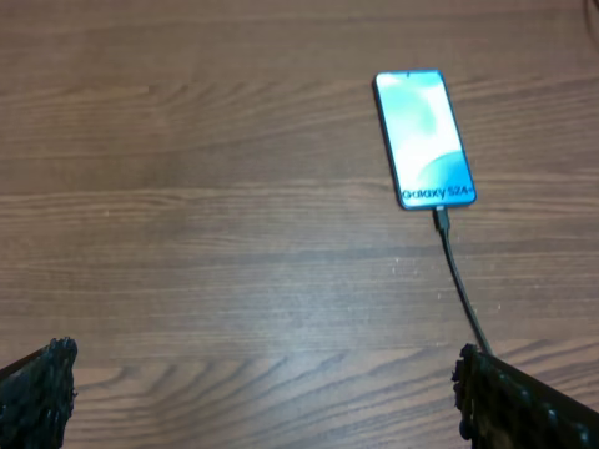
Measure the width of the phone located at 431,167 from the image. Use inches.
Close to 3.1 in.
